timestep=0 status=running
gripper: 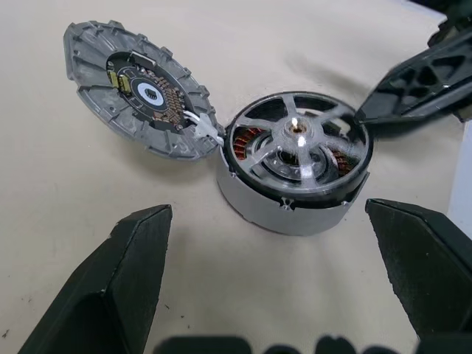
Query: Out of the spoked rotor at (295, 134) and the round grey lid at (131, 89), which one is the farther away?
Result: spoked rotor
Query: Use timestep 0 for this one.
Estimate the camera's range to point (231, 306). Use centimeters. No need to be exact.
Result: 13
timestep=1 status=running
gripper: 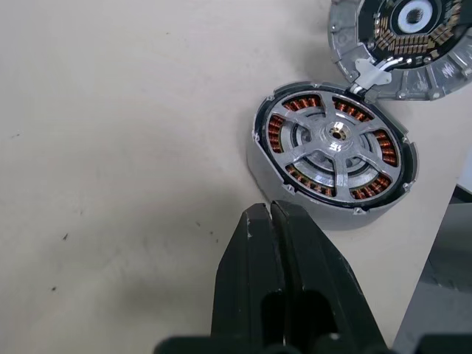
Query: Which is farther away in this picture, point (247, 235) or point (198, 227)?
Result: point (198, 227)
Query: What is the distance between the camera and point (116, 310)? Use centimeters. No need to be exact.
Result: 11
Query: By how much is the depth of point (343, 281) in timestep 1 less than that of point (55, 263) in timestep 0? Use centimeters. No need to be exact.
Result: 6
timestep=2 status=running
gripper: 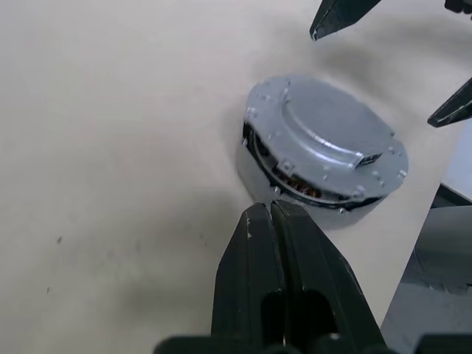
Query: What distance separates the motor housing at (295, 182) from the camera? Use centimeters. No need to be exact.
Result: 12
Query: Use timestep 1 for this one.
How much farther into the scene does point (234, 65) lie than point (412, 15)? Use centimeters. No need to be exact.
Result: 5
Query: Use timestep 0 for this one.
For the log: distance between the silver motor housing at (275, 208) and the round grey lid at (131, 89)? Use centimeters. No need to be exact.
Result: 9
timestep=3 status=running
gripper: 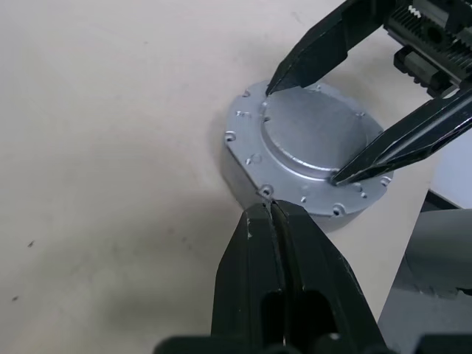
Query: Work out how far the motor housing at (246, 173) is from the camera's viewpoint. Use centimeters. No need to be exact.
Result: 13
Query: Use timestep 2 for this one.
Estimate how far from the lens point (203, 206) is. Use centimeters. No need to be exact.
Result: 13
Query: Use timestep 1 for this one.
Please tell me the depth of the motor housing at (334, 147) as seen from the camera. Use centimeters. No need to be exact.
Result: 14
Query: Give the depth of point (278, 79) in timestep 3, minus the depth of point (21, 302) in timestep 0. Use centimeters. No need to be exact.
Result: 4
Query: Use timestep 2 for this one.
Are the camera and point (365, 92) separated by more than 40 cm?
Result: No
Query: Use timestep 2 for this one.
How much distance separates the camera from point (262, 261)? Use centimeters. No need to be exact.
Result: 7
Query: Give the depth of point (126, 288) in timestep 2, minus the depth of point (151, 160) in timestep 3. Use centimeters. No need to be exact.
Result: -5
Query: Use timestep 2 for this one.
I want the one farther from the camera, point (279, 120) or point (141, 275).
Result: point (279, 120)
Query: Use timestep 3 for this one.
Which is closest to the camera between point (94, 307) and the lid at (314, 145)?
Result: point (94, 307)
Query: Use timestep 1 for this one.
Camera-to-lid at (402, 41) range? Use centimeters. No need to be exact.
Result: 15
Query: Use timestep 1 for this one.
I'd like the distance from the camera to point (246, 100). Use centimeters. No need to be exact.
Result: 18
